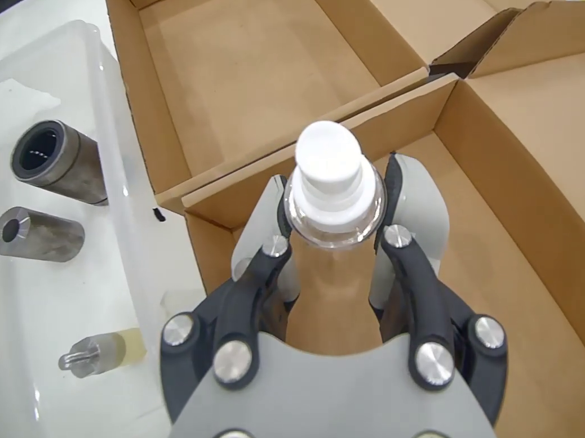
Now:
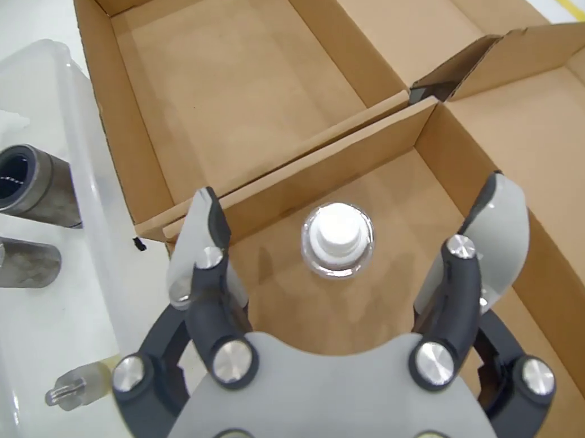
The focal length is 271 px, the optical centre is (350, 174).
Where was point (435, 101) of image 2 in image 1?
[455, 78]
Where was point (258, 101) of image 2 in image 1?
[278, 87]
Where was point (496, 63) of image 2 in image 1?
[518, 38]
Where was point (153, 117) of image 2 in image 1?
[177, 102]
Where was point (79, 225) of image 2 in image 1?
[103, 202]
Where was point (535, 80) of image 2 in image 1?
[559, 62]
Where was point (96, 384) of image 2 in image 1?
[110, 355]
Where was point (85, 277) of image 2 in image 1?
[106, 253]
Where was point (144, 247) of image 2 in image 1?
[163, 219]
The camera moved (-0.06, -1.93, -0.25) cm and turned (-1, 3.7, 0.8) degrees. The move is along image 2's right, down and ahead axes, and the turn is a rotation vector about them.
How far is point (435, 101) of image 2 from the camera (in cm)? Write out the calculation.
Match in image 1: (455, 78)
Lens distortion: small
Without the rotation = (455, 78) rotated by (1, -3.7, -0.8) degrees = (435, 74)
Parallax in y = 74 - 101 = -27 px
Pixels from centre = 74 - 174 = -100 px
Depth = (focal length * move down - pixels from centre * move ahead) / parallax = (271 * (-1.93) - (-100) * (-0.25)) / (-27) = (-523.03 - 25) / (-27) = -548.03 / (-27) = 20.3 cm
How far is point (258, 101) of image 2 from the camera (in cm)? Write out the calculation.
Match in image 1: (278, 87)
Lens distortion: small
Without the rotation = (278, 87) rotated by (1, -3.7, -0.8) degrees = (257, 81)
Parallax in y = 81 - 101 = -20 px
Pixels from centre = 81 - 174 = -93 px
Depth = (focal length * move down - pixels from centre * move ahead) / parallax = (271 * (-1.93) - (-93) * (-0.25)) / (-20) = (-523.03 - 23.25) / (-20) = -546.28 / (-20) = 27.3 cm
